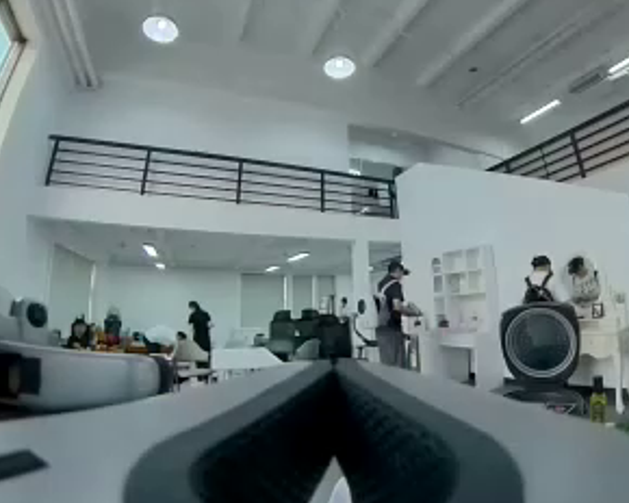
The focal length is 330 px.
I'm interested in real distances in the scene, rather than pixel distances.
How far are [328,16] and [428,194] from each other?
143.35 inches

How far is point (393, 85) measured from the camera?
22.639ft

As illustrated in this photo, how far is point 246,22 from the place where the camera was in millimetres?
5169

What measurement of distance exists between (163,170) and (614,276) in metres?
6.220

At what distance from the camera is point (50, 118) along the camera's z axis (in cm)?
410.1

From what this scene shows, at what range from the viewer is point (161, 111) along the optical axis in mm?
5107

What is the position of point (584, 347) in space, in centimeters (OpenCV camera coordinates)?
(263.0, 104.8, 261.6)

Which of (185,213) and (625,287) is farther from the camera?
(185,213)

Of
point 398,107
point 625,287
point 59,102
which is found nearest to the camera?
point 625,287

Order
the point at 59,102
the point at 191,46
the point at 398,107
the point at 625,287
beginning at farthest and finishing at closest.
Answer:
the point at 398,107
the point at 191,46
the point at 59,102
the point at 625,287

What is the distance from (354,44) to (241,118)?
2882mm

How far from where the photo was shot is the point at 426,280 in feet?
17.024

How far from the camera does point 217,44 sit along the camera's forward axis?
217.41 inches

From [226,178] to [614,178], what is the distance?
602.2 centimetres

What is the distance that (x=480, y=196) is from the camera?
4.250 m

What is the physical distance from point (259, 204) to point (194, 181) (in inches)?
45.21

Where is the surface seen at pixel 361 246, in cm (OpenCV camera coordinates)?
(84.5, -9.2, 589.9)

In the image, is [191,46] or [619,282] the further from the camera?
[191,46]

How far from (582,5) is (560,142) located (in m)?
2.846

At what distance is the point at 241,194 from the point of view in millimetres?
5420

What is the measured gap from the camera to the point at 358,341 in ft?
15.952

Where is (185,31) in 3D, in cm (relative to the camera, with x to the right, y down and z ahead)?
(-251.0, -402.0, 510.6)

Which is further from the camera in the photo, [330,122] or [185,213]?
[330,122]
